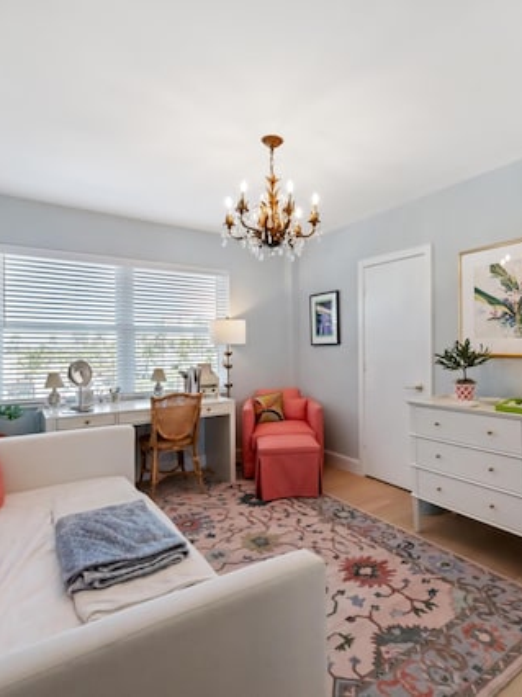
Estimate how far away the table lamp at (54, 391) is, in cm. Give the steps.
Edges: (54, 371), (54, 406)
Real size: about 27.8 cm
Size in pixels = 406 - 371 = 35 px
Focal length: about 410 px
Distance = focal length * real size / size in pixels = 410 * 27.8 / 35 = 325.7 cm
